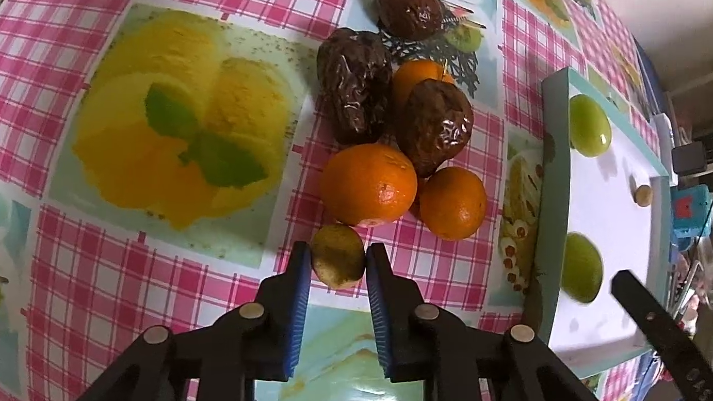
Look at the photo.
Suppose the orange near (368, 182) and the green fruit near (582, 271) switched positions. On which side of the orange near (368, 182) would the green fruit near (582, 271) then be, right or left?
left
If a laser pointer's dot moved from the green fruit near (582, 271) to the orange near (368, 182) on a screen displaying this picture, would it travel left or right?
left
